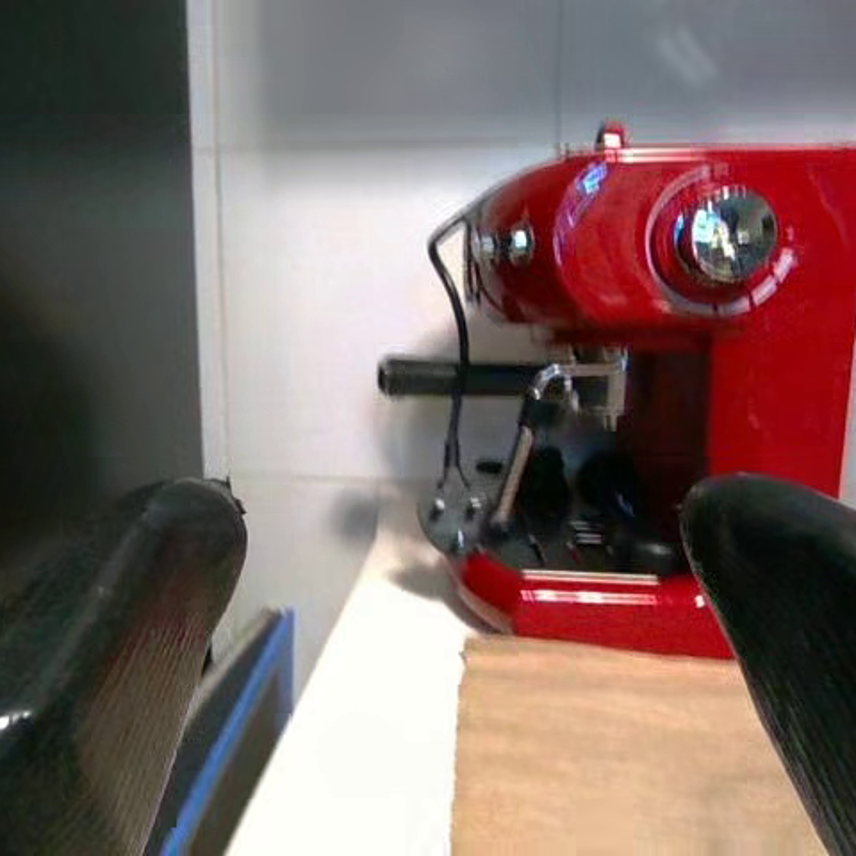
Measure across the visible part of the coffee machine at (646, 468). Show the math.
Real span ≈ 27.1 cm
Edge pixels: (622, 648), (691, 146)
Apparent span = sqrt((691 - 622)^2 + (648 - 146)^2) = 507 px
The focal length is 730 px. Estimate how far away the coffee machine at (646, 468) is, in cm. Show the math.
Distance = focal length * real span / apparent span = 730 * 27.1 / 507 = 39.0 cm
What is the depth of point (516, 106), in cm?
57.9
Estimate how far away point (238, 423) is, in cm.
64.1
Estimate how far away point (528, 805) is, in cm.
27.7
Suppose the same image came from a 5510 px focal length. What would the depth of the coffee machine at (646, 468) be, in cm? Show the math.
Distance = focal length * real span / apparent span = 5510 * 27.1 / 507 = 294.5 cm
